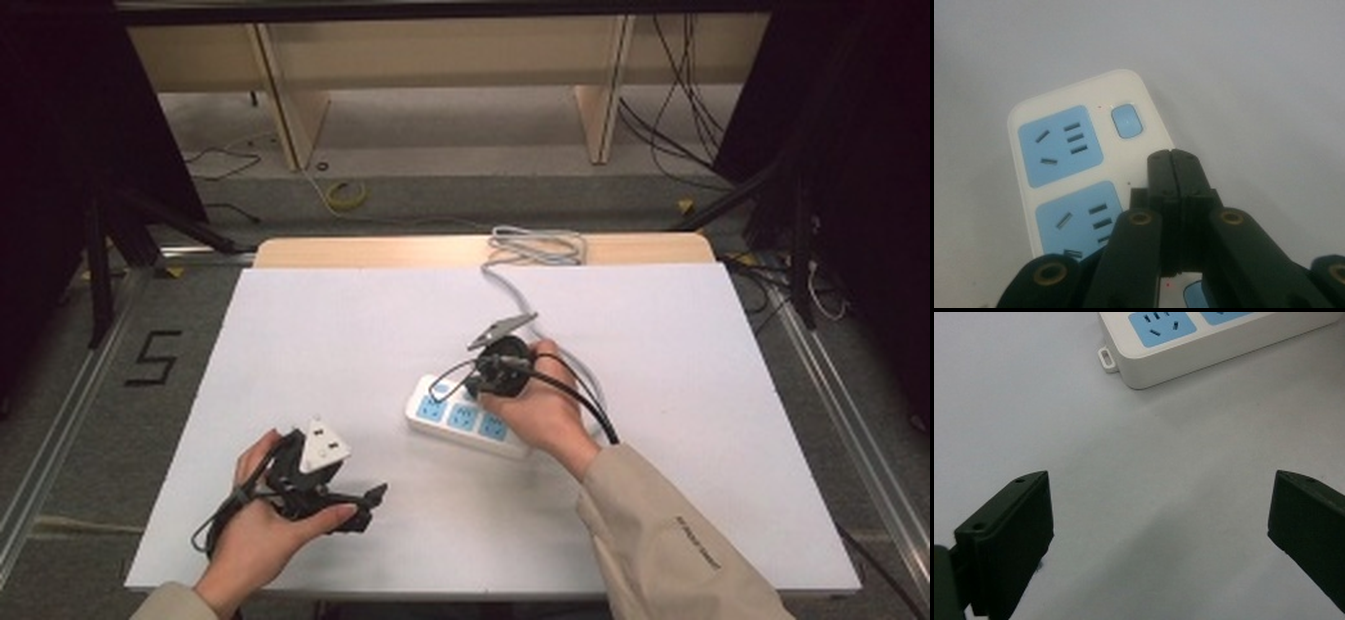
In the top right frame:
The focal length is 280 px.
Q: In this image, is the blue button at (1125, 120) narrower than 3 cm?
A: yes
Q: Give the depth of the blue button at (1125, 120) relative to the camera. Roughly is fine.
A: ~13 cm
